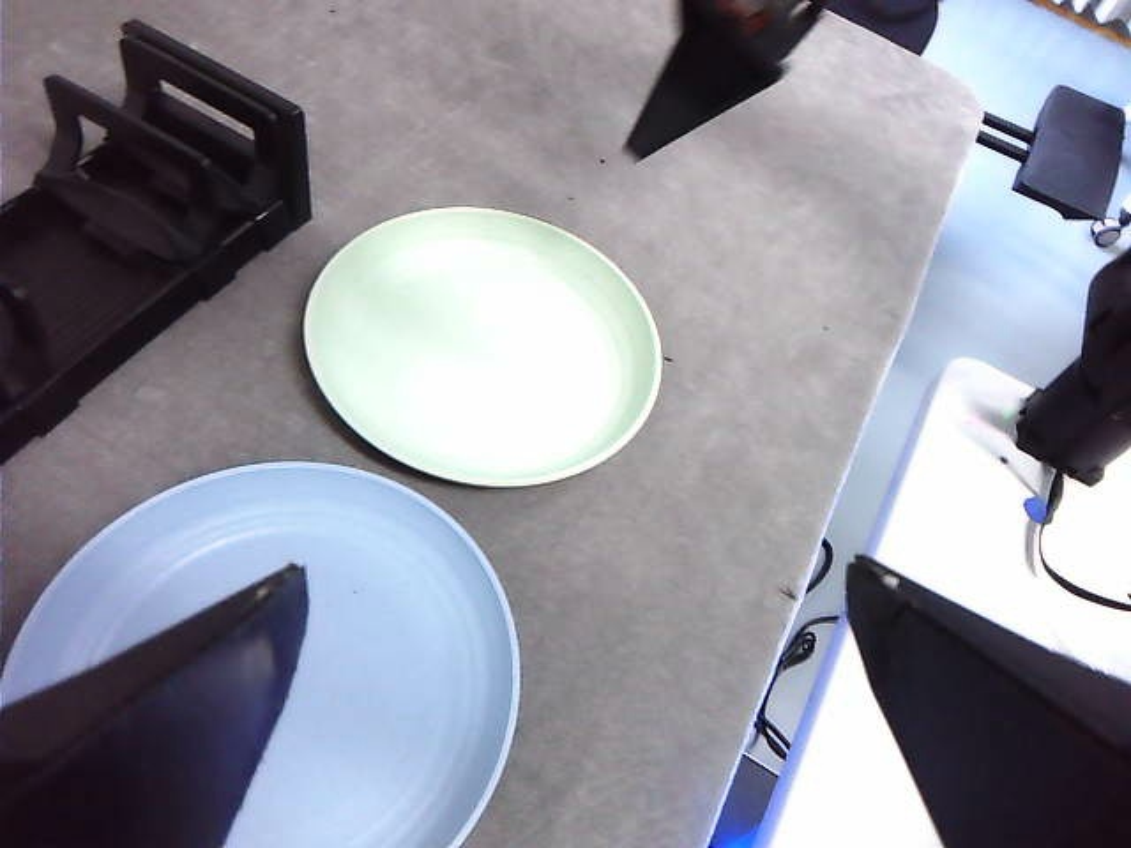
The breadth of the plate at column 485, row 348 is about 20.2 centimetres.
